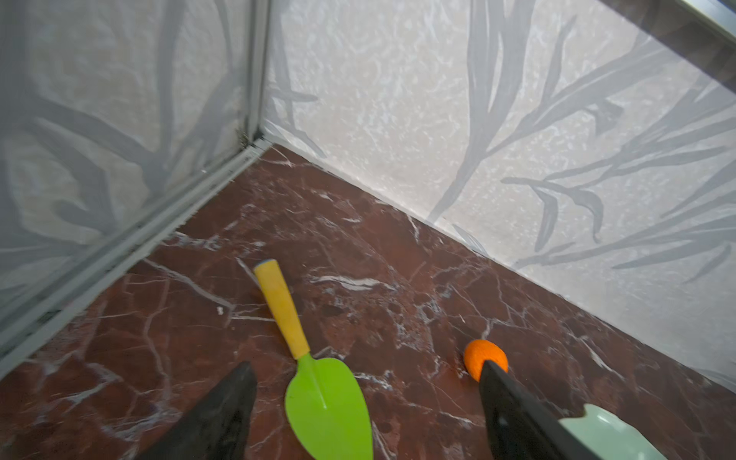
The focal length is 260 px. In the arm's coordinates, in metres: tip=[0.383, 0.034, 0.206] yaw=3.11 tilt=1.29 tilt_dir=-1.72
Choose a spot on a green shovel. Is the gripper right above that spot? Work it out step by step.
Green shovel: at (328, 417)
Spot straight below the gripper: (276, 458)
Gap right in the image ≈ 0.041 m
Gap up in the image ≈ 0.029 m
Image right, in the arm's axes = (cos(yaw), sin(yaw)) = (cos(3.11), sin(3.11)) = (-1.000, 0.032)
Image up, in the arm's axes = (-sin(yaw), cos(yaw)) = (-0.032, -1.000)
Move = gap right × image right + gap up × image up = 0.041 × (-1.000, 0.032) + 0.029 × (-0.032, -1.000) = (-0.042, -0.028) m
Target = tip + move = (0.383, 0.034) + (-0.042, -0.028) = (0.341, 0.006) m
Length of the move = √((-0.042)² + (-0.028)²) = 0.050 m
Lined up (within 0.02 m)? 0.050 ≥ 0.02, so no
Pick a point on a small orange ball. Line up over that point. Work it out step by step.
Small orange ball: at (481, 352)
Spot straight below the gripper: (276, 458)
Gap right in the image ≈ 0.220 m
Gap up in the image ≈ 0.099 m
Image right, in the arm's axes = (cos(yaw), sin(yaw)) = (cos(3.11), sin(3.11)) = (-1.000, 0.032)
Image up, in the arm's axes = (-sin(yaw), cos(yaw)) = (-0.032, -1.000)
Move = gap right × image right + gap up × image up = 0.220 × (-1.000, 0.032) + 0.099 × (-0.032, -1.000) = (-0.223, -0.092) m
Target = tip + move = (0.383, 0.034) + (-0.223, -0.092) = (0.160, -0.058) m
Length of the move = √((-0.223)² + (-0.092)²) = 0.241 m
Lined up before moving (within 0.02 m)? 0.241 ≥ 0.02, so no
